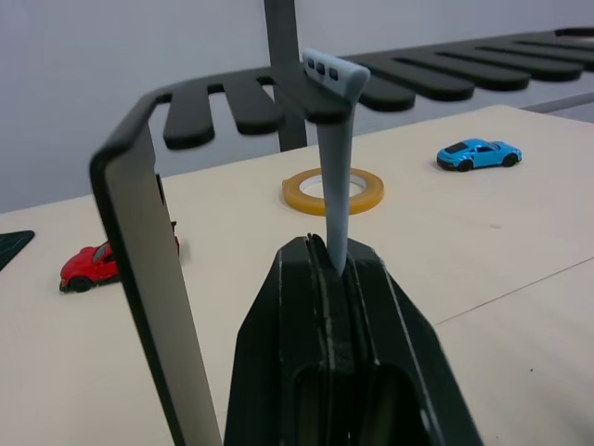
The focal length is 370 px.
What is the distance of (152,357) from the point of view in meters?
0.07

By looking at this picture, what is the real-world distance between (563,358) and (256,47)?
0.64 m

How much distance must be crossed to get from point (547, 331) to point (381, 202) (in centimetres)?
21.0

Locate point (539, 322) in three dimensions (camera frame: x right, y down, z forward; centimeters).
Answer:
(15.9, 6.3, 23.0)

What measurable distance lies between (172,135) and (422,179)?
1.390ft

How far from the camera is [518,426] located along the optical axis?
0.573 feet

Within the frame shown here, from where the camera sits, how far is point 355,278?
6.8 cm

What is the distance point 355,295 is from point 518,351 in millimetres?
202

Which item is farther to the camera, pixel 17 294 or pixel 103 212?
pixel 17 294

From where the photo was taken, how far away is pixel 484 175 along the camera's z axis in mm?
437

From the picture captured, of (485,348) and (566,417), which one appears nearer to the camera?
(566,417)

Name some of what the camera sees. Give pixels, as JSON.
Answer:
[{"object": "pale grey-blue strap", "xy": [334, 187]}]

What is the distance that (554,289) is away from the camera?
255mm

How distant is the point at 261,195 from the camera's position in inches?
17.81

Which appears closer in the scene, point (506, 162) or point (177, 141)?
point (177, 141)

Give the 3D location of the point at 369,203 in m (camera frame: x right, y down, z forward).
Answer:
(0.083, -0.023, 0.391)

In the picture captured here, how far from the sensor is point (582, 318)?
0.23 metres

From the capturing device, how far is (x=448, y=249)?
0.31m
